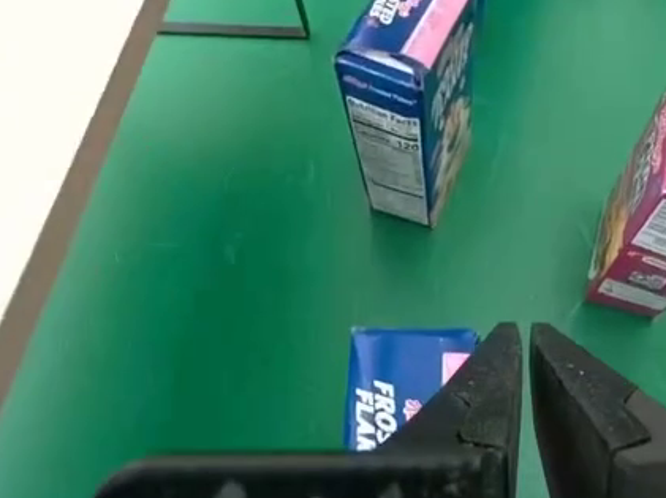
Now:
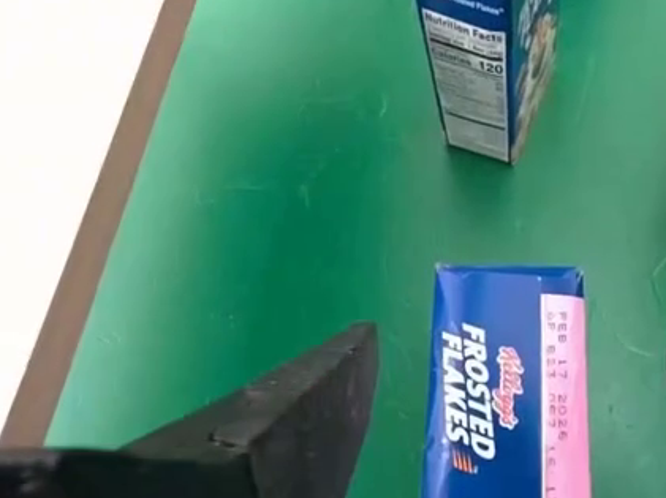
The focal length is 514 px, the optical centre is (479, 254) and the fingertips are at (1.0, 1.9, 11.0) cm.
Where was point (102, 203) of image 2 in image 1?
[35, 276]
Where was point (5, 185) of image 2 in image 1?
out of view
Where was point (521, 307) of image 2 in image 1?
[425, 364]
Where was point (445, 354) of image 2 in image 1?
[358, 408]
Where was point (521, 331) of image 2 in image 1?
[424, 385]
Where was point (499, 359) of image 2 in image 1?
[405, 411]
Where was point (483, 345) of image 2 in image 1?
[392, 399]
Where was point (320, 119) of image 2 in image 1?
[248, 182]
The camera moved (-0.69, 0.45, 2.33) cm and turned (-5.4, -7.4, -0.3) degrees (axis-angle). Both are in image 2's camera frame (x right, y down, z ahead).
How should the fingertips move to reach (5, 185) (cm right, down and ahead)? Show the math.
In image 1: out of view, so can't triangulate
Depth by eye ≈ 12.4 cm
Right of the camera ≈ -11.6 cm
Down from the camera ≈ -1.7 cm
Offset = (right, down, depth) - fingertips = (-11.6, -1.7, 12.4) - (1.0, 1.9, 11.0) = (-12.6, -3.6, 1.4) cm
Between the fingers? no
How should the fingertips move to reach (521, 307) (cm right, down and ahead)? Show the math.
In image 1: (425, 364)
Lens distortion: small
Corrected for the turn = (425, 364) rotated by (5.4, 7.4, 0.3) degrees = (492, 314)
Parallax in x = 492 - 521 = -29 px
Pixels from centre = 492 - 479 = 13 px
Depth = (focal length × move right - pixels from centre × move ahead) / parallax = (514 × (-0.69) - 13 × 2.33) / (-29) = (-354.66 - 30.29) / (-29) = -384.95 / (-29) = 13.3 cm
Right of the camera = (x - centre x) × depth / focal length = (521 - 479) × 13.3 / 514 = 1.1 cm
Down from the camera = (y - centre y) × depth / focal length = (307 - 254) × 13.3 / 514 = 1.4 cm
Offset = (right, down, depth) - fingertips = (1.1, 1.4, 13.3) - (1.0, 1.9, 11.0) = (0.1, -0.5, 2.3) cm
Between the fingers? no
